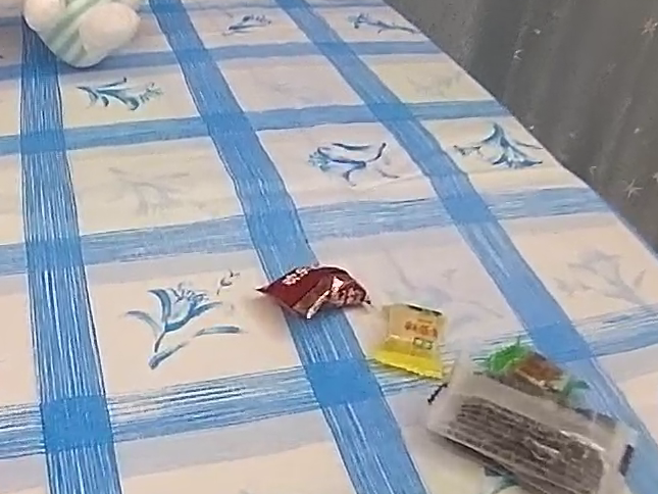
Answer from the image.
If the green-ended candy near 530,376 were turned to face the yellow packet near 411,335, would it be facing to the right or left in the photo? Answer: Left
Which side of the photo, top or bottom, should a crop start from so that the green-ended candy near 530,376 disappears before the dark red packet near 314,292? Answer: Bottom
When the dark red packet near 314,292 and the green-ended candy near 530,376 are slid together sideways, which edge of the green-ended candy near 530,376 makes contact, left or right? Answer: Left
